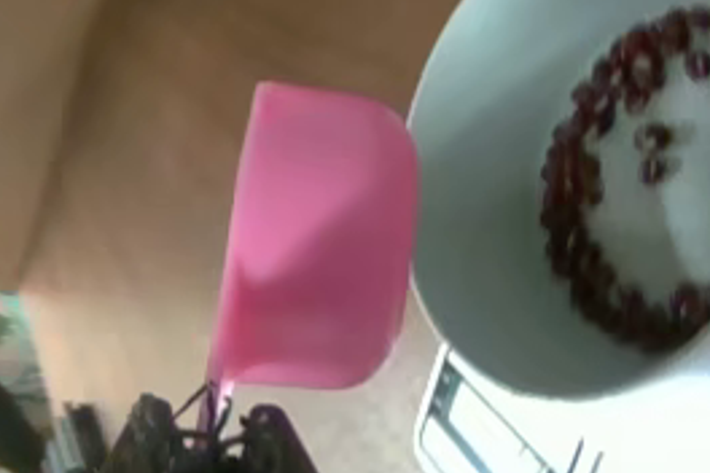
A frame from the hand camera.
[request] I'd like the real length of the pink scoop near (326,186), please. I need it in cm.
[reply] ~3.6 cm.
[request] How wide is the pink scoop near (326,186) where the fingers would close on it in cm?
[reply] ~2.2 cm.
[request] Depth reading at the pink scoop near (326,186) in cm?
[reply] ~10.5 cm.
